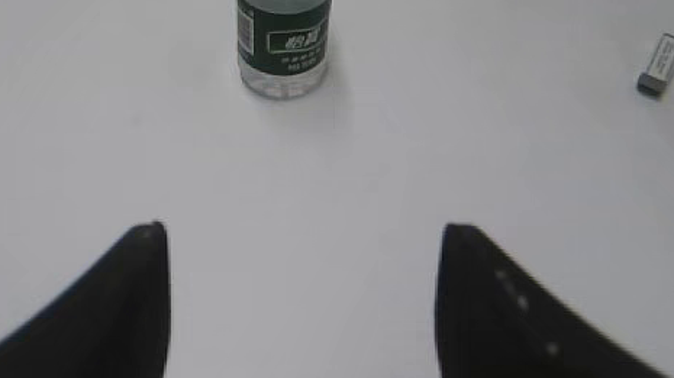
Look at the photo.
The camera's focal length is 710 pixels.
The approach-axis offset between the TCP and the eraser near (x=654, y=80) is 33.8 centimetres.
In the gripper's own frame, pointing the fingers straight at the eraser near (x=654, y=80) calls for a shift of 23.4 centimetres to the right and 8.9 centimetres down.
